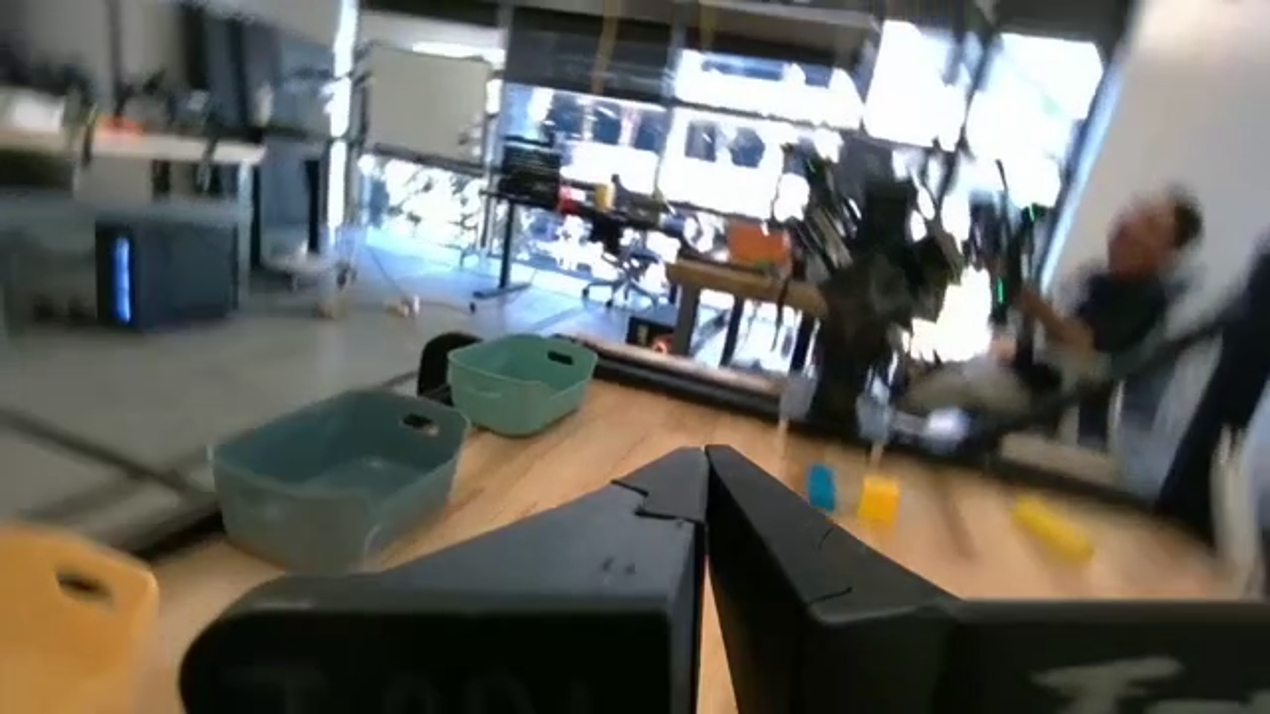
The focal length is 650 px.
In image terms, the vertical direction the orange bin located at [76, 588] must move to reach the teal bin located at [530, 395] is up.
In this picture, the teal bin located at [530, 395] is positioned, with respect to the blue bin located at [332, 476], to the right.
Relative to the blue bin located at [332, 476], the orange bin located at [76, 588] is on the left in the image.
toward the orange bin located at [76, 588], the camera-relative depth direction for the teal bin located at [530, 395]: closer
